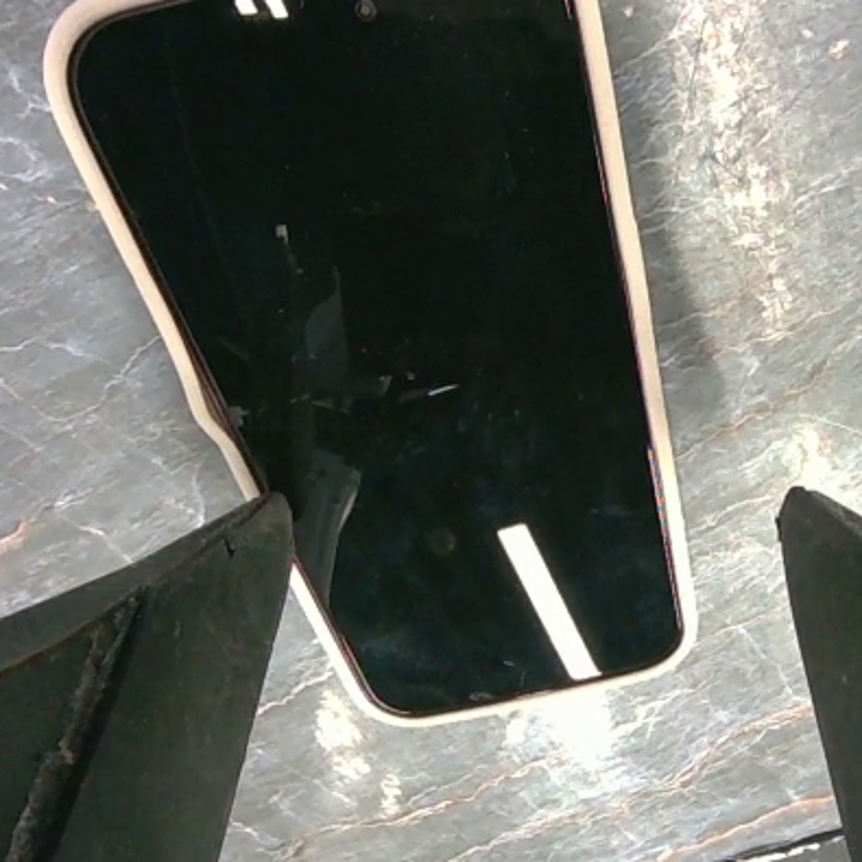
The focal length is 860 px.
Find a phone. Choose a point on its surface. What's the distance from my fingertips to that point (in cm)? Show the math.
Where the fingertips would meet: pixel (535, 515), depth ≈ 14.9 cm
Phone: pixel (341, 134), depth ≈ 12.7 cm
Forward = object depth - fingertip depth = 12.7 - 14.9 = -2.2 cm
Right of the fingertips ≈ -2.9 cm
Down from the fingertips ≈ -5.9 cm
Straight-line distance = √(forward² + right² + down²) = √((-2.2)² + (-2.9)² + (-5.9)²) = 6.9 cm
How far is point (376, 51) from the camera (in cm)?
12.1
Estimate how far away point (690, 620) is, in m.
0.18
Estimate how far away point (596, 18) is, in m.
0.12
